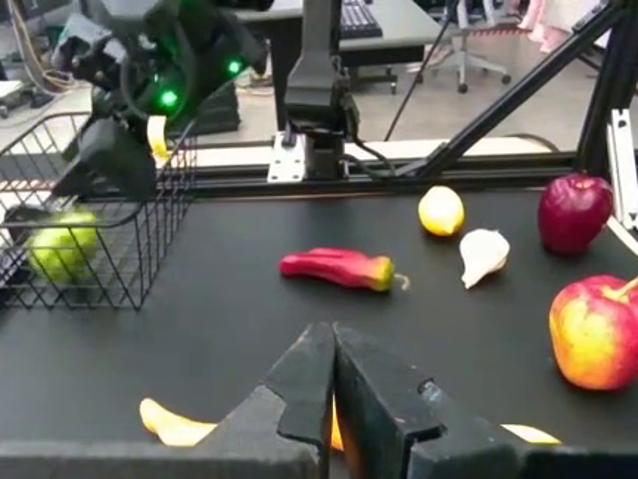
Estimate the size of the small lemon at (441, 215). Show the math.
Physical span ≈ 6.0 cm
Opposite edges: (441, 186), (441, 235)
Span in the image = 235 - 186 = 49 px
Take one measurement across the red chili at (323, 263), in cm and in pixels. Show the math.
Physical span ≈ 11.9 cm
Opposite edges: (284, 257), (393, 276)
Span in the image = sqrt((393 - 284)^2 + (276 - 257)^2) = 111 px
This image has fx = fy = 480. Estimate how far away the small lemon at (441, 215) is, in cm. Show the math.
Distance = focal length * physical span / span in the image = 480 * 6.0 / 49 = 58.8 cm
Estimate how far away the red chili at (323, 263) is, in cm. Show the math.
Distance = focal length * physical span / span in the image = 480 * 11.9 / 111 = 51.5 cm
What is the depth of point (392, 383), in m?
0.074
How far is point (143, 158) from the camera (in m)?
0.371
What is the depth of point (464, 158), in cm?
69.4
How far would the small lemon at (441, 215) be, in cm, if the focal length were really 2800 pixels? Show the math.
Distance = focal length * physical span / span in the image = 2800 * 6.0 / 49 = 342.9 cm
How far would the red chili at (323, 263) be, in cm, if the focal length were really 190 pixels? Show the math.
Distance = focal length * physical span / span in the image = 190 * 11.9 / 111 = 20.4 cm
